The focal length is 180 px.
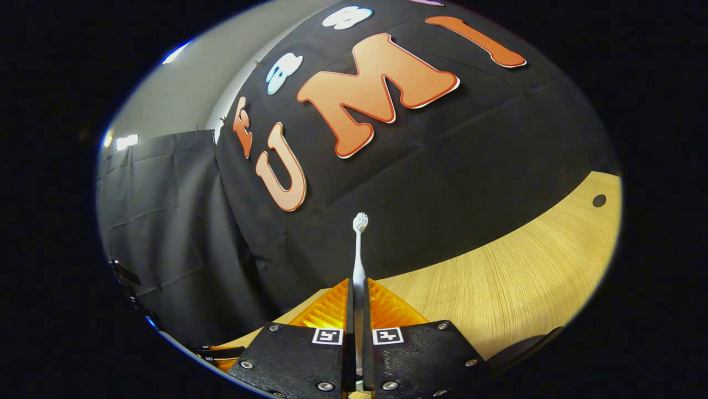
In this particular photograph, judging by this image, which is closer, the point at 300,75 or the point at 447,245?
the point at 447,245

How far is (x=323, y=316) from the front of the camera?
81 mm

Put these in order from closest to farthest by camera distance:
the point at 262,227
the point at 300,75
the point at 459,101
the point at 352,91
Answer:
the point at 459,101 < the point at 352,91 < the point at 300,75 < the point at 262,227

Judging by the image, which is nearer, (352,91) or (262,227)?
(352,91)

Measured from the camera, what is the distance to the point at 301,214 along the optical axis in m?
0.603

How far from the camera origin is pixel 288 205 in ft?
2.069

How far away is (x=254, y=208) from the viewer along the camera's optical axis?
0.782m

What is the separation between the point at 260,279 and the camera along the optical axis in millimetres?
733

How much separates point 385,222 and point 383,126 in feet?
0.866

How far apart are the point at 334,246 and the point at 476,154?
49.1 cm

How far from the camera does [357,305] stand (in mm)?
109

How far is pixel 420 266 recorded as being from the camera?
16.93 inches

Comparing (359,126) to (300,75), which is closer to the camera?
(359,126)

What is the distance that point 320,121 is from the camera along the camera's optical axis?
444 millimetres

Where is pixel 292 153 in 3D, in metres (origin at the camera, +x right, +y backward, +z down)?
(-0.207, -0.539, -0.191)

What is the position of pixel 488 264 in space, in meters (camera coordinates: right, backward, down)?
(0.273, -0.268, 0.139)

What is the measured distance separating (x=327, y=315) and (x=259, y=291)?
0.851 metres

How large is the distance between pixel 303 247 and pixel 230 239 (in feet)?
1.425

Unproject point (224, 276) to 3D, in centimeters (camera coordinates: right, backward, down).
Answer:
(-59.6, -57.9, 37.1)

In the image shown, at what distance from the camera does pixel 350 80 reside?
0.353 metres

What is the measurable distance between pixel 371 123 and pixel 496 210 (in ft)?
1.182

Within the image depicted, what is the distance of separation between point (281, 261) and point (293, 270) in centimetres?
7.5

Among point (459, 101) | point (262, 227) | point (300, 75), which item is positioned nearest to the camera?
point (459, 101)
